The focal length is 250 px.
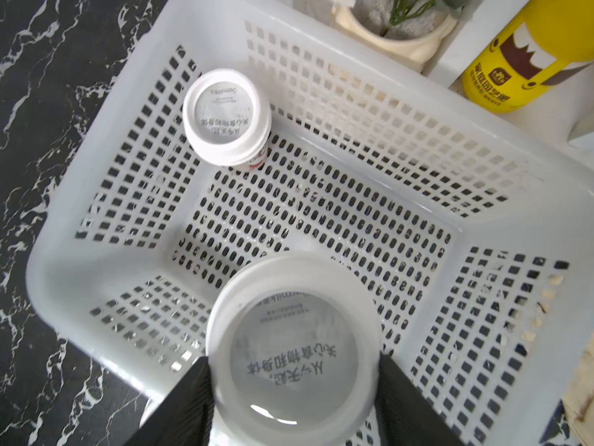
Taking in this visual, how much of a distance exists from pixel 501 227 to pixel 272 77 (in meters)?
0.240

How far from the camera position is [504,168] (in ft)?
0.612

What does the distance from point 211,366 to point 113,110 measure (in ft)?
0.613

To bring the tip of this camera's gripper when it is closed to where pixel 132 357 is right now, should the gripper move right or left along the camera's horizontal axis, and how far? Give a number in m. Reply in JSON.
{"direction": "left", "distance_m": 0.114}

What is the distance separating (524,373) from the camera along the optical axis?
0.547ft

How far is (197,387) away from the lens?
0.239ft

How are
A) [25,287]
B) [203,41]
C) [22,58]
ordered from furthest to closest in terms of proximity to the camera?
[22,58] → [25,287] → [203,41]

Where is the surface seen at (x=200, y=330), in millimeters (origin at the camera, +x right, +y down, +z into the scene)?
(-87, 90, 221)

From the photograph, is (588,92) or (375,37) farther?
(588,92)

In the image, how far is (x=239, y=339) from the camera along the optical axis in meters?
0.094

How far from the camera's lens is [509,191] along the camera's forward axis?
0.651ft

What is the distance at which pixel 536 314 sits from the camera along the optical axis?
0.576 ft

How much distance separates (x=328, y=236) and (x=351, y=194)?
0.160ft

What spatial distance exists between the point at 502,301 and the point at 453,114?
142 millimetres

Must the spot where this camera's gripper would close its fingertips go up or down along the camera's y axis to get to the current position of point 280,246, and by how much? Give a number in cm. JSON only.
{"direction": "up", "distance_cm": 2.8}

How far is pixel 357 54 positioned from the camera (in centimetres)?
17.6

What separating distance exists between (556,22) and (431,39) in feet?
0.250

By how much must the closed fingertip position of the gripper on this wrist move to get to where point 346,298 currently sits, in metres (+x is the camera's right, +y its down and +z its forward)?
(0.019, -0.025, 0.002)

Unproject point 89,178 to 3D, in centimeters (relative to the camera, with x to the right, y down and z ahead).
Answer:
(-15.2, -3.1, 18.1)

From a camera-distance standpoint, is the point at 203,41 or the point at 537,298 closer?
the point at 537,298

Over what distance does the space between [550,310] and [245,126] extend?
249 millimetres

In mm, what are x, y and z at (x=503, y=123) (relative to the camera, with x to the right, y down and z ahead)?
(138, -62, 169)

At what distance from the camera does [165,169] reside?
0.236 metres

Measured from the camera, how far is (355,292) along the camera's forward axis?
97 millimetres

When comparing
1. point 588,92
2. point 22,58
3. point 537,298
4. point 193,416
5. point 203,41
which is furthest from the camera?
point 22,58

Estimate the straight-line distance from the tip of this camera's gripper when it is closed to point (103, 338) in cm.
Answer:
15.7

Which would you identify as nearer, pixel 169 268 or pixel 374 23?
pixel 374 23
